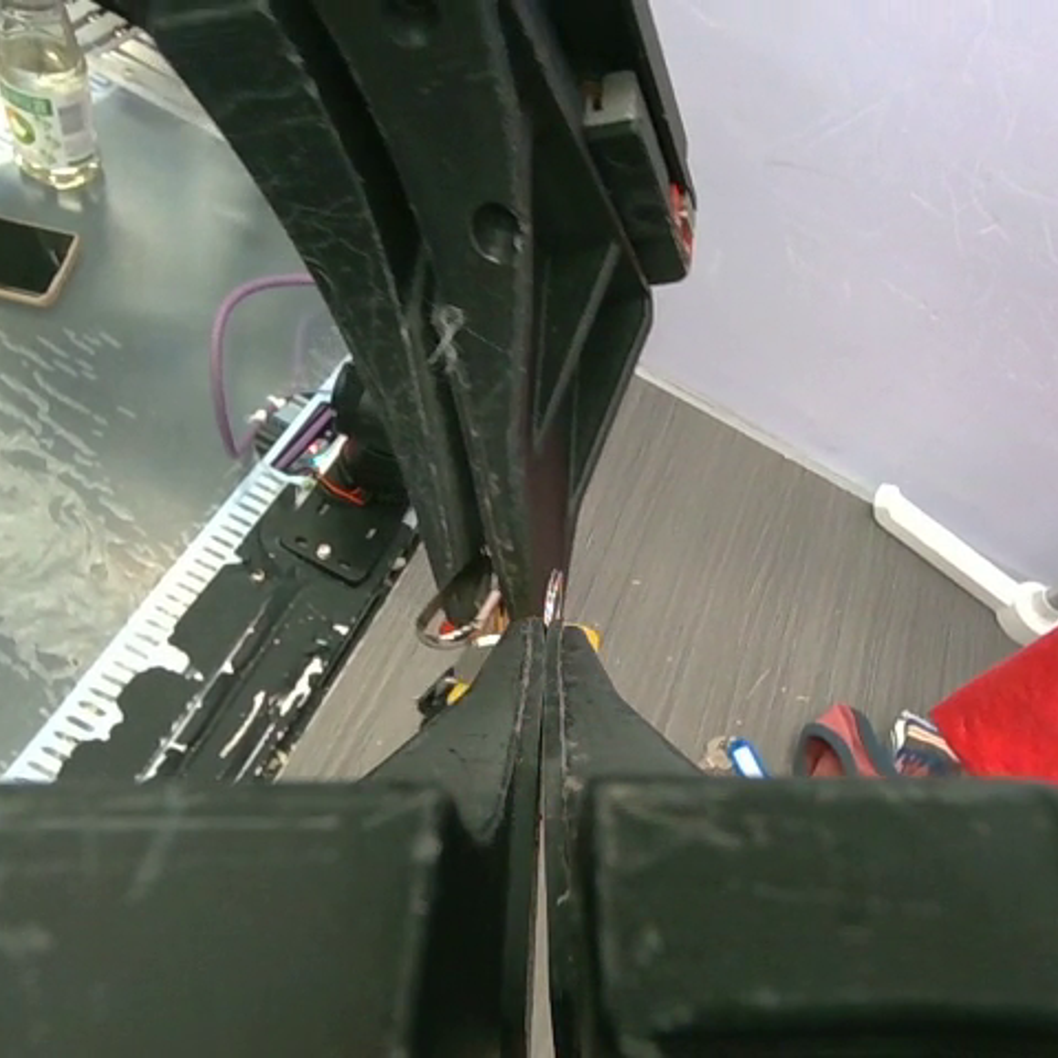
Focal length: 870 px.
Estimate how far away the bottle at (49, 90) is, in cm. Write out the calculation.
Actual span ≈ 6.4 cm
Opposite edges: (3, 100), (88, 83)
Span in the image = √((88 − 3)² + (100 − 83)²) = 87 px
Depth = focal length × actual span ÷ span in the image = 870 × 6.4 ÷ 87 = 64.0 cm
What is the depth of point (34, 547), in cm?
57.6
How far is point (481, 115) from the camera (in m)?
0.121
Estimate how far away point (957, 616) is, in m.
0.814
